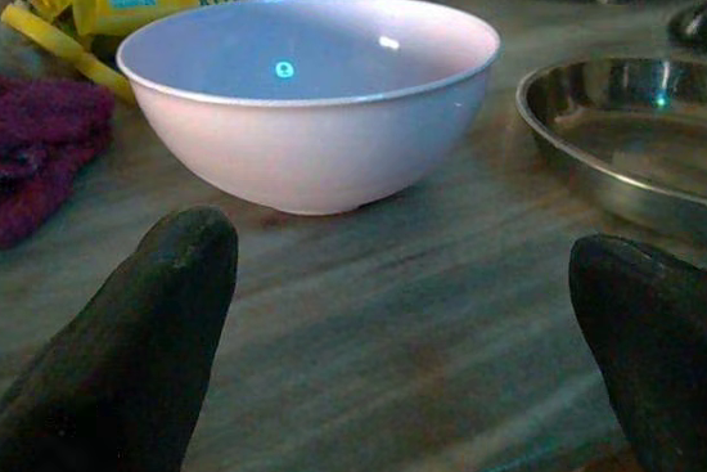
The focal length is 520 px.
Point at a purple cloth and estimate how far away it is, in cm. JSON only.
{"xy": [25, 134], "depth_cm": 19.5}
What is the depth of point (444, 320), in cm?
15.5
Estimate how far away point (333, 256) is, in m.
0.180
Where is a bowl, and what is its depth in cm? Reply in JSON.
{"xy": [310, 104], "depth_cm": 13.5}
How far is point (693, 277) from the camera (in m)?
0.074
